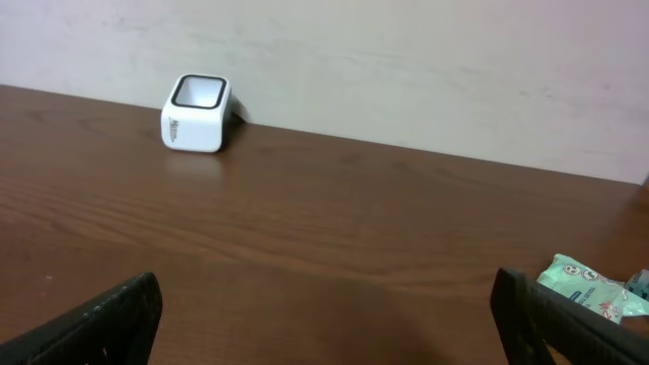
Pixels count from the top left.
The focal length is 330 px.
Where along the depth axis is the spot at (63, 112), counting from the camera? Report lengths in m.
0.565
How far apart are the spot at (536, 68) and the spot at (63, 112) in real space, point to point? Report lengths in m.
0.807
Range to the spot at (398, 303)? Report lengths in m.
0.305
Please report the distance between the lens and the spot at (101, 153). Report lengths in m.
0.462
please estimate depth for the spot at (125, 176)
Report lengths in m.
0.421
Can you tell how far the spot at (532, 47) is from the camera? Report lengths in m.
0.524
